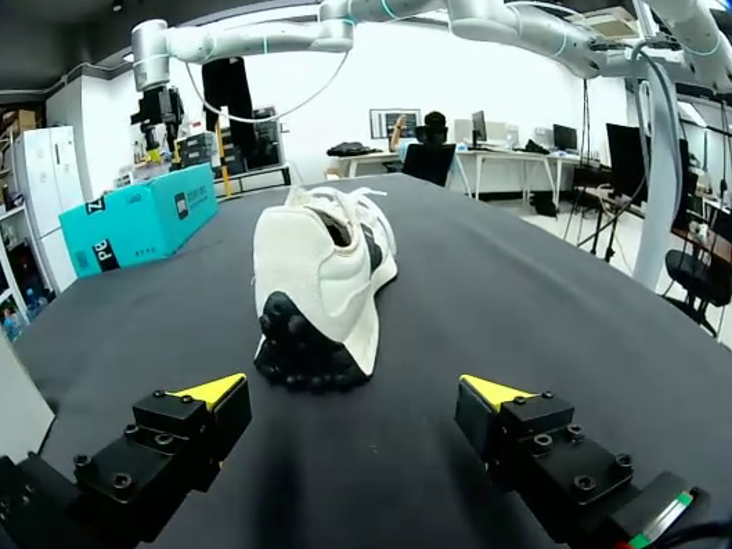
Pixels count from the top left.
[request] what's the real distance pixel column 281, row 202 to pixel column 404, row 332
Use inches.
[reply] Just about 26.7 inches.
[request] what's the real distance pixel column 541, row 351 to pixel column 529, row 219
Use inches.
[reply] Just about 134.6 inches.
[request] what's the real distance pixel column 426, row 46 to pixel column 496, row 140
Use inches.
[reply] Just about 59.5 inches.
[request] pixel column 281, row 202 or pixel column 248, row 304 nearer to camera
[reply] Pixel column 248, row 304 is nearer the lens.
